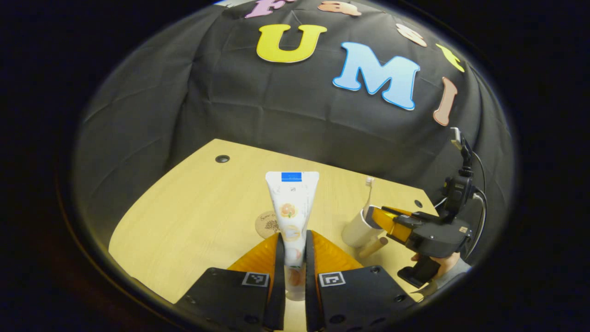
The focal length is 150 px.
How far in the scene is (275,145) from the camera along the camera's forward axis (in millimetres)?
793

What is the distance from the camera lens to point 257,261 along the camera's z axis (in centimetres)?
8.4

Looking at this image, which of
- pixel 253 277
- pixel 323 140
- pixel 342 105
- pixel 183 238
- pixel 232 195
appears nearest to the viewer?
pixel 253 277

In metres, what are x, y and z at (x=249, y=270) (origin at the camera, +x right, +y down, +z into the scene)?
(-0.029, 0.073, 0.071)

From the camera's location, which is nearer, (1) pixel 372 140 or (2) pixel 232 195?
(2) pixel 232 195

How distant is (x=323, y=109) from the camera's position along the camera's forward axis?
0.636 m

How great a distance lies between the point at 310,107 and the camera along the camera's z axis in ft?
2.099

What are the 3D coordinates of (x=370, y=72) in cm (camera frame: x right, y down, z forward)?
(34.5, -50.9, 46.6)

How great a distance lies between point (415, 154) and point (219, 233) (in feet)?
3.150

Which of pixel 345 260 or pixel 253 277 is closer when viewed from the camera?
pixel 253 277

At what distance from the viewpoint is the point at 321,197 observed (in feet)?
1.605

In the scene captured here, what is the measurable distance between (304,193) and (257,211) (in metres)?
0.316

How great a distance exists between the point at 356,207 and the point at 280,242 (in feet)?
1.395

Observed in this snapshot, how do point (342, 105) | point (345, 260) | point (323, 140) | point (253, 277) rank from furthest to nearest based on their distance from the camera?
point (323, 140) > point (342, 105) > point (345, 260) > point (253, 277)

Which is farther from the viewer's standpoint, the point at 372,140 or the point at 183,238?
the point at 372,140

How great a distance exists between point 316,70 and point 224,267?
33.28 inches

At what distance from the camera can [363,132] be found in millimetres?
648

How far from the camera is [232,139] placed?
82.0 centimetres

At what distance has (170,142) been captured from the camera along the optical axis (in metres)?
0.727

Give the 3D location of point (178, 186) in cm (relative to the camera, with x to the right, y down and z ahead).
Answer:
(-38.7, 6.0, 37.4)

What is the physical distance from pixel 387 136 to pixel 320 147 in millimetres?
363

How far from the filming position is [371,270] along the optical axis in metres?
0.060

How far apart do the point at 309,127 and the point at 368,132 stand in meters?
0.298
